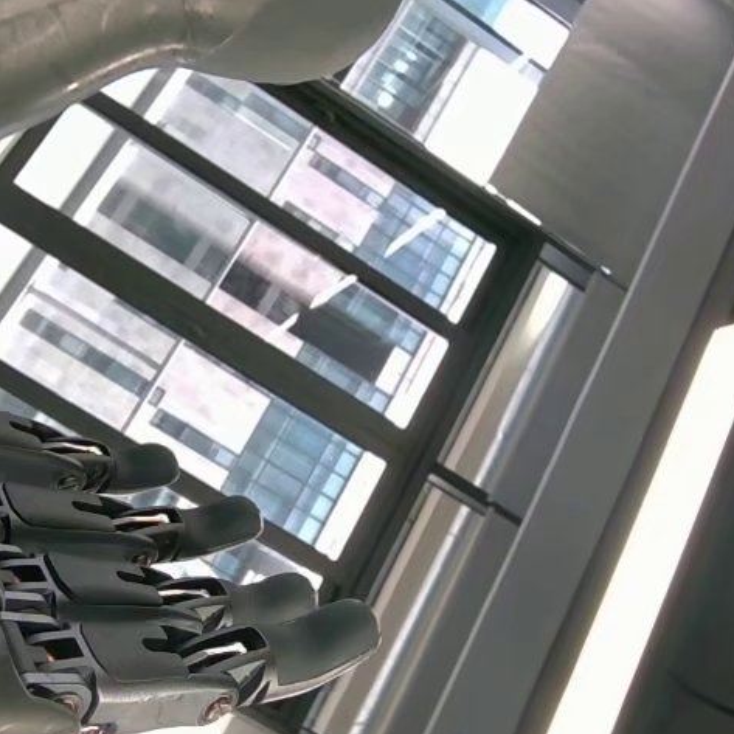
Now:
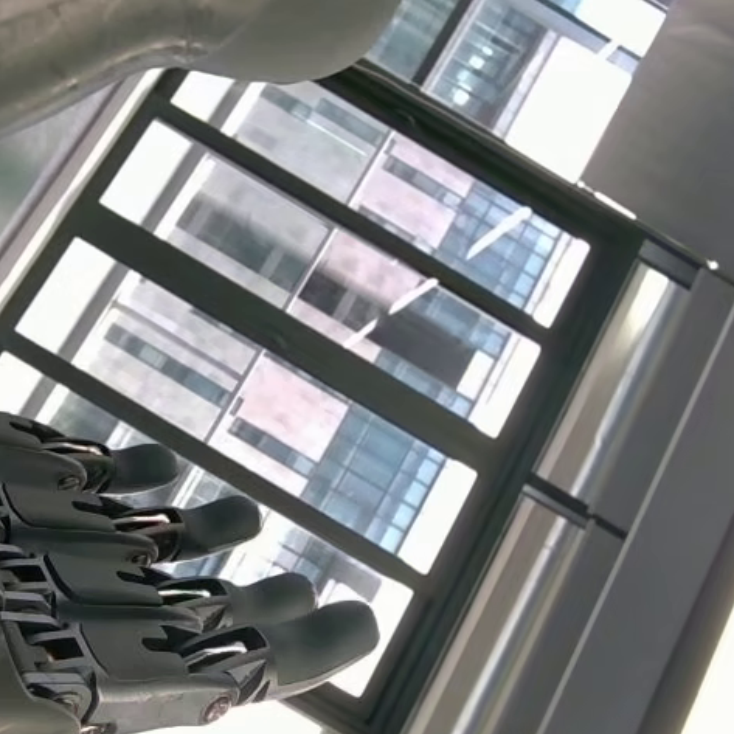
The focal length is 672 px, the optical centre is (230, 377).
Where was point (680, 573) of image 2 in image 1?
[569, 557]
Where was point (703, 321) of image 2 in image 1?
[595, 322]
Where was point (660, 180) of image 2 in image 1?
[561, 188]
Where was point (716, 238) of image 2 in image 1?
[608, 244]
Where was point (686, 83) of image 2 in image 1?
[586, 98]
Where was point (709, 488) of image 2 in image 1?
[597, 477]
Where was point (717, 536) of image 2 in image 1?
[603, 522]
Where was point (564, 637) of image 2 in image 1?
[464, 619]
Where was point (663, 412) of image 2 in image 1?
[559, 406]
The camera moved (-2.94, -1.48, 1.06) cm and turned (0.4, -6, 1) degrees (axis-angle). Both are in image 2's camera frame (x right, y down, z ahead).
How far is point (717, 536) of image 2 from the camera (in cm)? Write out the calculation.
In image 1: (603, 522)
Lens distortion: too large to triangulate
Estimated depth ~ 170.7 cm
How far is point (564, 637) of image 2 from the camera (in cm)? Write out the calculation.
In image 1: (464, 619)
Lens distortion: small
With the camera's turn undone = (464, 619) rotated by (-0.4, 6, -1) degrees = (551, 630)
Disparity in x = 551 - 564 = -13 px
Pixels from centre = 551 - 230 = 321 px
Depth = (focal length * move right - pixels from centre * move ahead) / disparity = (672 * (-2.94) - 321 * 1.06) / (-13) = (-1975.68 - 340.26) / (-13) = -2315.94 / (-13) = 178.1 cm
